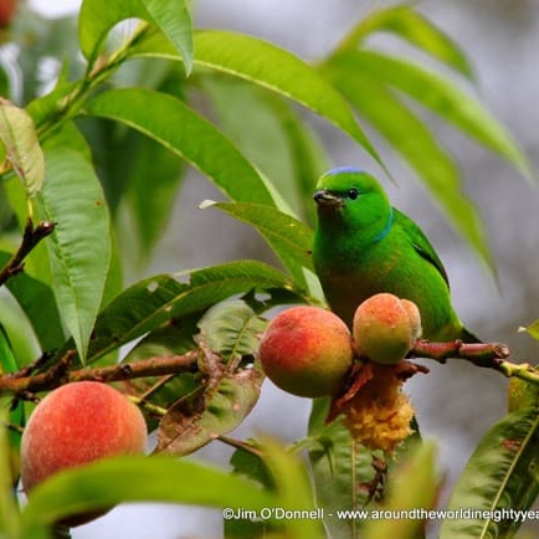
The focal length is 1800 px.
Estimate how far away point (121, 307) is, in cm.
74.8
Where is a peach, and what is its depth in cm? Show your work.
Pixel: (78, 434)
Endpoints: (21, 472), (129, 401)
Size in pixels = √((129 - 21)² + (472 - 401)²) = 129 px
Physical size ≈ 4.7 cm
Distance from the camera = focal length · physical size / size in pixels = 1800 · 4.7 / 129 = 65.6 cm
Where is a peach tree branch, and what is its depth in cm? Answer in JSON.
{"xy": [25, 383], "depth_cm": 71.5}
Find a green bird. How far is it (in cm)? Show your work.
Pixel: (378, 253)
Endpoints: (317, 183), (466, 342)
Size in pixels = √((466 - 317)² + (342 - 183)²) = 218 px
Physical size ≈ 10.3 cm
Distance from the camera = focal length · physical size / size in pixels = 1800 · 10.3 / 218 = 85.0 cm
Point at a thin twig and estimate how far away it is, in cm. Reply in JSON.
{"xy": [16, 258], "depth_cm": 69.3}
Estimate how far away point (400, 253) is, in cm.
85.2
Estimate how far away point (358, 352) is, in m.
0.686
